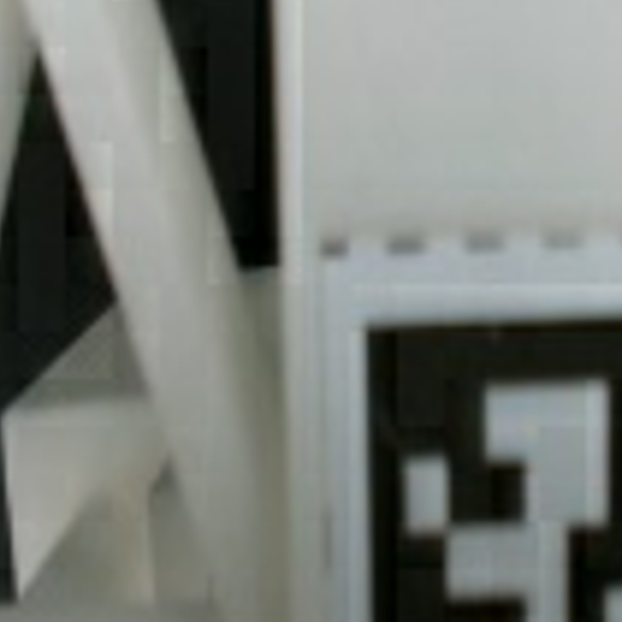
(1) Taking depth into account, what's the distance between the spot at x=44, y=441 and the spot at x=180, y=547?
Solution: Just about 0.8 inches.
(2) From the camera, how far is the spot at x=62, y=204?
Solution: Maybe 8.8 inches.
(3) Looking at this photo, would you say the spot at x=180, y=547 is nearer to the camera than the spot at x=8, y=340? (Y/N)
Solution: Y
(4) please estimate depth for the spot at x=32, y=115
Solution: That's 8.7 inches.
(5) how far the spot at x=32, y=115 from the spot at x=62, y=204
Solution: It comes to 0.5 inches.
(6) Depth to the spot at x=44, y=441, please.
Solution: Looks like 5.2 inches.
